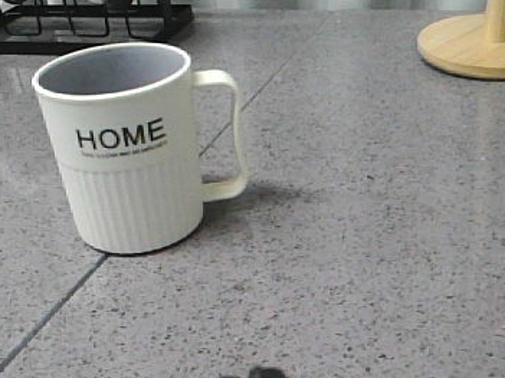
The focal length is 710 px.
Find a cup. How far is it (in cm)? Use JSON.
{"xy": [117, 104], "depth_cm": 34.2}
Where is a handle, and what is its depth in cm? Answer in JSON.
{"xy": [232, 187], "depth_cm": 41.9}
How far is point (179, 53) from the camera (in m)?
0.385
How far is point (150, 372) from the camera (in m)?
0.314
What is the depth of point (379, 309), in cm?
33.7
